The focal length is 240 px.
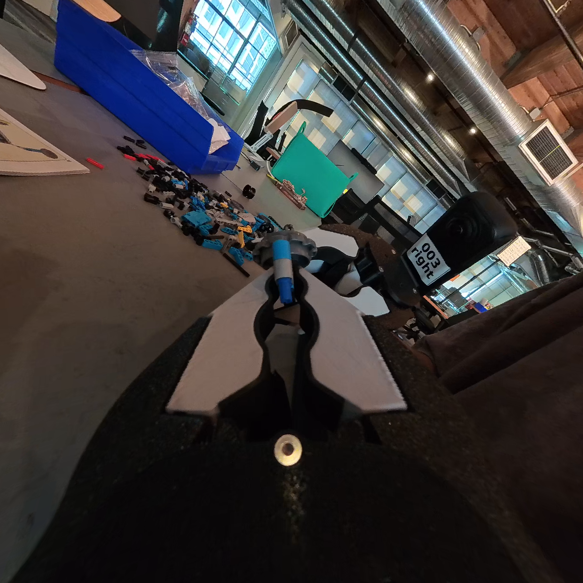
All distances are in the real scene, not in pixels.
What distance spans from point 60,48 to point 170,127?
0.647 feet

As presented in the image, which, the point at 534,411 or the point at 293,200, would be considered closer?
the point at 534,411

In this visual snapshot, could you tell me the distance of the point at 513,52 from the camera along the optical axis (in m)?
2.952

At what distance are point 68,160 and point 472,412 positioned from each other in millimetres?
511

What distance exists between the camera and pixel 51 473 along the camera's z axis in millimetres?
105

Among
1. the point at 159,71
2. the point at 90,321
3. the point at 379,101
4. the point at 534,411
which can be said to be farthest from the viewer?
the point at 379,101

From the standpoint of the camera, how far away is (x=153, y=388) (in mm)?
68

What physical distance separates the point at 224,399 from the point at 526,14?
4.572 metres

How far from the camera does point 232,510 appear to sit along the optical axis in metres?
0.043

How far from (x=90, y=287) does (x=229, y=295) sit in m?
0.130

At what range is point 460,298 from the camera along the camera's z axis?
4.626 m

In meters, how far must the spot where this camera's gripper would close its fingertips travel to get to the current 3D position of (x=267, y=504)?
0.121

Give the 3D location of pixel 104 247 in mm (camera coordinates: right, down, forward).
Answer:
(-162, -38, 212)

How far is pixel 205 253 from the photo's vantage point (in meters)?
0.316

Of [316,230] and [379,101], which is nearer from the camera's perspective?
[316,230]

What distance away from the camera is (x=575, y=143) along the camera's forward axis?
3.092 meters

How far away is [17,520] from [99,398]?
0.051 metres

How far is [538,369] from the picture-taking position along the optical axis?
25.3 cm

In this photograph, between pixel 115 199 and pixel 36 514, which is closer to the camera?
pixel 36 514

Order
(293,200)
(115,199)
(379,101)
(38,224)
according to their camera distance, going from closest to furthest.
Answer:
(38,224) → (115,199) → (293,200) → (379,101)

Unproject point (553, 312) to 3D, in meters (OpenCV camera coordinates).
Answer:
(0.301, 0.024, 0.281)

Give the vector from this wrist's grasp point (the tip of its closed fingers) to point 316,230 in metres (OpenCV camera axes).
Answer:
(0.019, -0.033, 0.038)

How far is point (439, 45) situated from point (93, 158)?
3946 millimetres

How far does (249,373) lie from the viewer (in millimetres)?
72

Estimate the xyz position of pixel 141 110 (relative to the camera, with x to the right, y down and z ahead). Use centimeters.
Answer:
(-26.3, -31.7, 43.0)

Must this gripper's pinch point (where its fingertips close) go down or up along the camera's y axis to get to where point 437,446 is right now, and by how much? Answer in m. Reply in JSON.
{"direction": "down", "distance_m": 0.050}

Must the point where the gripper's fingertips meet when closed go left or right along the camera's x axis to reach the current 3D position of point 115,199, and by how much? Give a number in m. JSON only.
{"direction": "left", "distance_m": 0.194}
